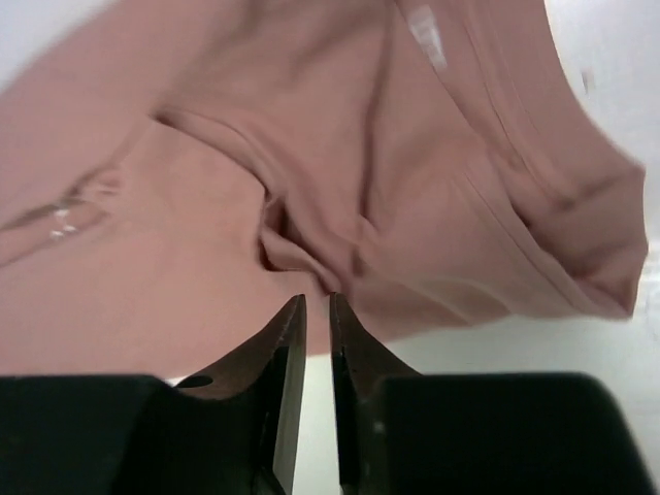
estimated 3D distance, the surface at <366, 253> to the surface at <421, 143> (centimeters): 6.2
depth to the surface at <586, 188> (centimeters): 16.4
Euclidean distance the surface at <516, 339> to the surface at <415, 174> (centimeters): 9.4
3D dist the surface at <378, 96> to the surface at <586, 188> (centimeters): 9.6
